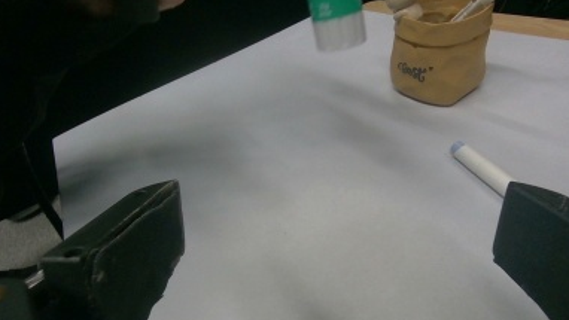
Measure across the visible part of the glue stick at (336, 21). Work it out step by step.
True size: about 2.4 cm
Endpoints: (313, 25), (363, 18)
Apparent size = sqrt((363 - 313)^2 + (25 - 18)^2) = 50 px
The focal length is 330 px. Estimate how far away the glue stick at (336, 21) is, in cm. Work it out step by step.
Distance from the camera = focal length * true size / apparent size = 330 * 2.4 / 50 = 15.8 cm
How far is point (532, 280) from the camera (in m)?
0.076
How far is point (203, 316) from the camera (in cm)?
19.7
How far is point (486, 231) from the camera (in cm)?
19.6
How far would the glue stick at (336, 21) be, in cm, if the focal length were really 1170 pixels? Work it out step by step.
Distance from the camera = focal length * true size / apparent size = 1170 * 2.4 / 50 = 56.2 cm
